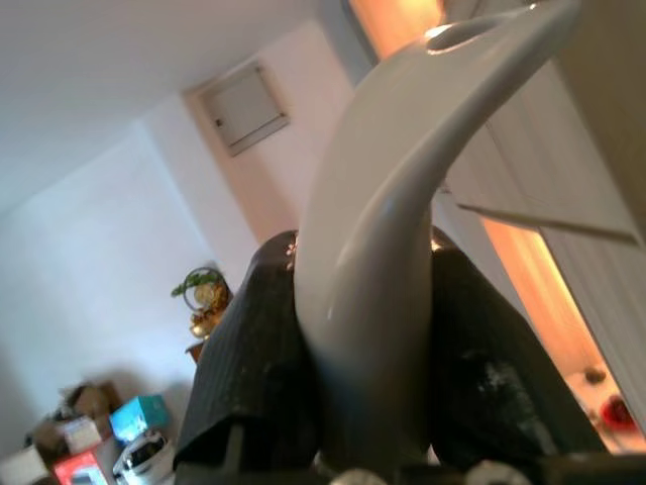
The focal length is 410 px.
### Estimate the real-world distance between pixel (322, 343) and pixel (478, 471).
A) 110 millimetres
B) 24 millimetres
C) 52 millimetres
C) 52 millimetres

### Estimate the real-world distance between pixel (421, 335) and pixel (524, 172).
A) 2708 millimetres
B) 947 millimetres
C) 1601 millimetres
D) 4579 millimetres
B) 947 millimetres

### Estimate the real-world distance between pixel (610, 171) and pixel (476, 463).
A) 1061 millimetres
B) 617 millimetres
B) 617 millimetres

### what depth is pixel (342, 378) at
A) 36 millimetres
B) 135 millimetres
C) 70 millimetres
D) 19 millimetres
C) 70 millimetres

### Depth of pixel (524, 172) minus depth of pixel (476, 463)?
A) 803 millimetres
B) 5957 millimetres
C) 3055 millimetres
D) 1567 millimetres
A) 803 millimetres

### What's the camera depth reading for pixel (478, 471)?
A) 49 millimetres
B) 89 millimetres
B) 89 millimetres

### So how much further back is pixel (610, 171) than pixel (322, 343), then?
A) 1679 millimetres
B) 503 millimetres
C) 3068 millimetres
D) 919 millimetres
B) 503 millimetres

